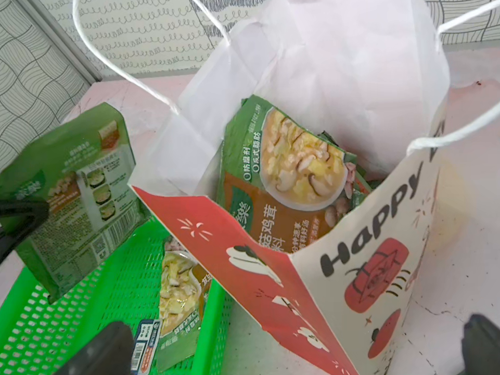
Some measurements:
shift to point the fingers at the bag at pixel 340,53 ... Right: 1.6in, up: 0.4in.
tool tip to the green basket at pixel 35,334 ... 17.5in.
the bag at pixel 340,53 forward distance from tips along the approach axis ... 9.6in.
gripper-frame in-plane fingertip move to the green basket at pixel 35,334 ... Left: 11.5in, down: 10.8in.
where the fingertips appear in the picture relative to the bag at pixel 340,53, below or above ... Below.
